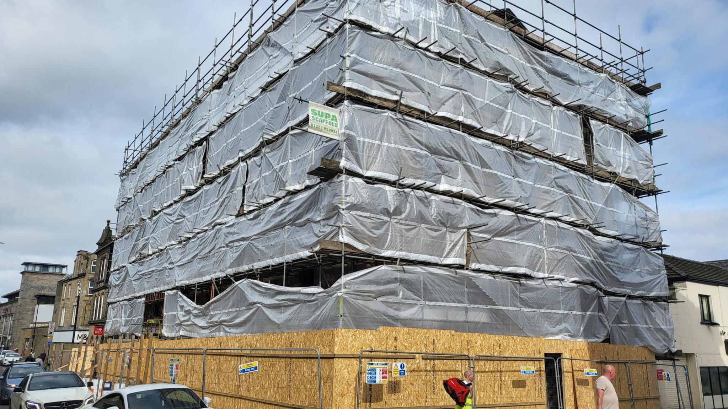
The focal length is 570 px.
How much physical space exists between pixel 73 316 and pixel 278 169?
159ft

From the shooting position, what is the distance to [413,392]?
43.2ft

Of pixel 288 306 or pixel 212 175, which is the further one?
pixel 212 175

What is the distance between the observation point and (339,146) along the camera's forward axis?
51.1ft

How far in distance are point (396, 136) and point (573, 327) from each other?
875cm

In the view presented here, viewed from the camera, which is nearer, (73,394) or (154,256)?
(73,394)

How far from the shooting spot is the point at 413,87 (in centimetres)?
1752

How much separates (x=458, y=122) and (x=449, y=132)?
2.77ft

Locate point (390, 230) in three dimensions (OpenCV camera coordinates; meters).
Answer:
(0.74, 0.73, 15.73)

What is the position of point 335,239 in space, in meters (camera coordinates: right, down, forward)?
(-0.76, 0.91, 14.89)

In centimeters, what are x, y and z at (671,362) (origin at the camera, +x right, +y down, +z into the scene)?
(1241, 640, 2300)

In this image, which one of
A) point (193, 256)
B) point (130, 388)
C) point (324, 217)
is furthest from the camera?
point (193, 256)

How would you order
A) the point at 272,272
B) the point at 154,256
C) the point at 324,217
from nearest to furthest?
the point at 324,217 < the point at 272,272 < the point at 154,256

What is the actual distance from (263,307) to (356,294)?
3730 mm

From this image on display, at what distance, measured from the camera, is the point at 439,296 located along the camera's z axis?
52.5ft

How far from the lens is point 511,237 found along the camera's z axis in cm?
1836

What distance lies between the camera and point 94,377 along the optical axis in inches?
1185

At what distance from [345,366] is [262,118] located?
420 inches

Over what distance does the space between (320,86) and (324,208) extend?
400 centimetres

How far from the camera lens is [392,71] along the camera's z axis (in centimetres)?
1716

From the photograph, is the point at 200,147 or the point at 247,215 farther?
the point at 200,147

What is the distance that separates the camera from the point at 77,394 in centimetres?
1580

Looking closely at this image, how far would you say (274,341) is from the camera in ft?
47.3
